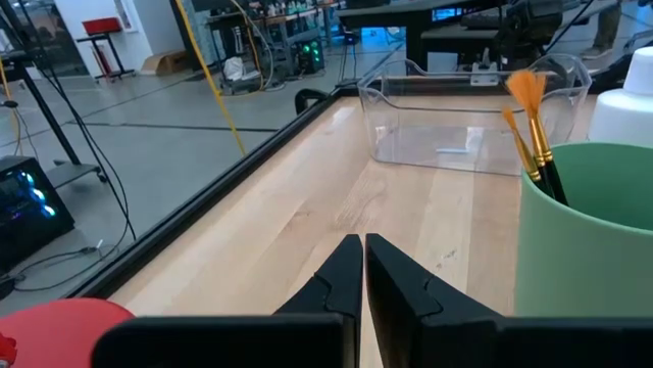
**For the thin brush at (522, 148) to end up at the white bottle at (622, 118), does it shift right or left?
Options: right | left**
right

**Quick check: if the gripper pushes 0.04 meters straight ahead, do the fingertips stop short of the thin brush at (522, 148)?
Options: No | Yes**
Yes

**Which horizontal way, in image terms, does the green cup at (586, 240) need to be moved to align with the gripper?
Options: right | left**
left

**Determine whether the brush handle at (549, 167) lies to the left or right of the gripper fingers in image coordinates.
Options: right | left**
right

**Would a 0.03 meters advance of the gripper leave its fingertips short of the spot where they're even with the brush handle at (549, 167)?
Options: No | Yes**
Yes

**On the screen, to get to the white bottle at (622, 118), which vertical direction does the green cup at (586, 240) need to take?
Options: up | down**
up

**Within the camera frame, is the brush handle at (549, 167) situated up or down from the green cup at (586, 240)?
Options: up | down**
up

**In the camera frame, which vertical direction should the end effector take to avoid the thin brush at (522, 148): down or up?
Options: up | down**
down

